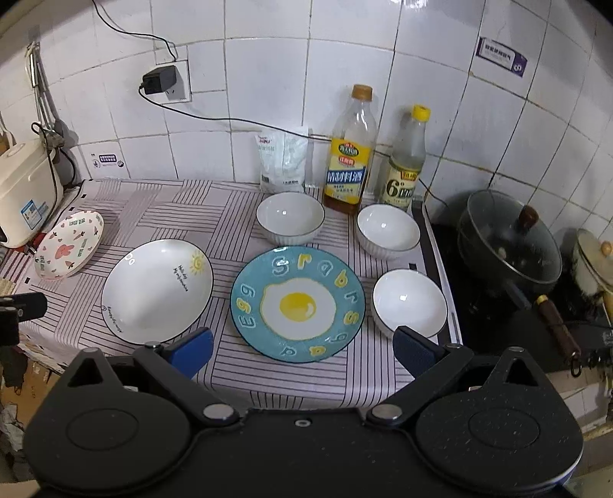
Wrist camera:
Q: How far away from the viewer does the lidded black pan located at <510, 245> sit?
A: Roughly 50.3 centimeters from the viewpoint.
Q: How far away from the viewer does the pink rabbit plate located at <69, 245> sit?
A: Roughly 49.8 centimeters from the viewpoint.
Q: How far away from the viewer does the white bag located at <284, 159> sit?
A: Roughly 56.1 centimeters from the viewpoint.
